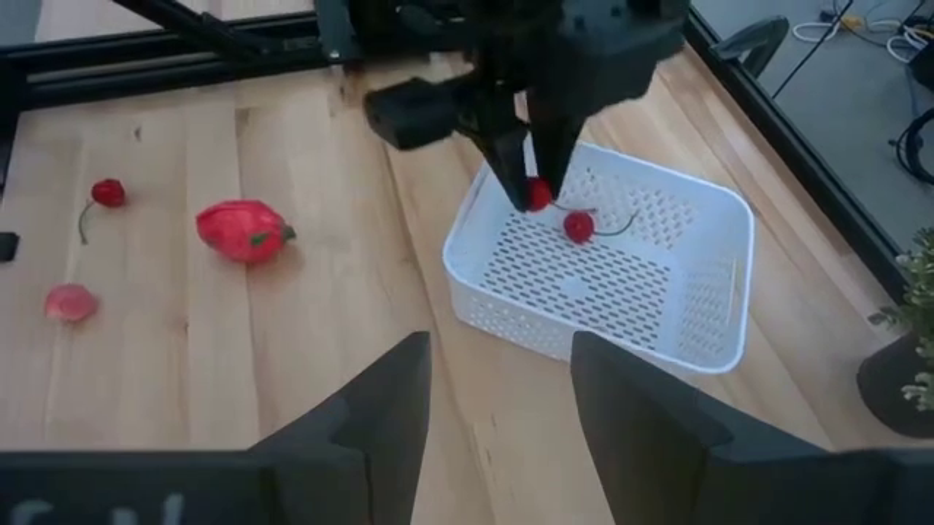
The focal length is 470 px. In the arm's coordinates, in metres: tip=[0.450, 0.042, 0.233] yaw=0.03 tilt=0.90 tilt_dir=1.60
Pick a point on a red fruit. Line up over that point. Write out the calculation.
Red fruit: pixel (539, 193)
Going straight down, the gripper lands at: (478, 479)
Offset right in the image ≈ 0.039 m
Offset up in the image ≈ 0.160 m
Image right, in the arm's axes = (cos(yaw), sin(yaw)) = (cos(0.03), sin(0.03)) = (1.000, 0.030)
Image up, in the arm's axes = (-sin(yaw), cos(yaw)) = (-0.030, 1.000)
Move = offset right × image right + offset up × image up = 0.039 × (1.000, 0.030) + 0.160 × (-0.030, 1.000) = (0.034, 0.161) m
New position = tip + move = (0.450, 0.042) + (0.034, 0.161) = (0.484, 0.203) m
Distance to move = √(0.034² + 0.161²) = 0.165 m
Lined up to begin with (within 0.02 m)? 0.165 ≥ 0.02, so no
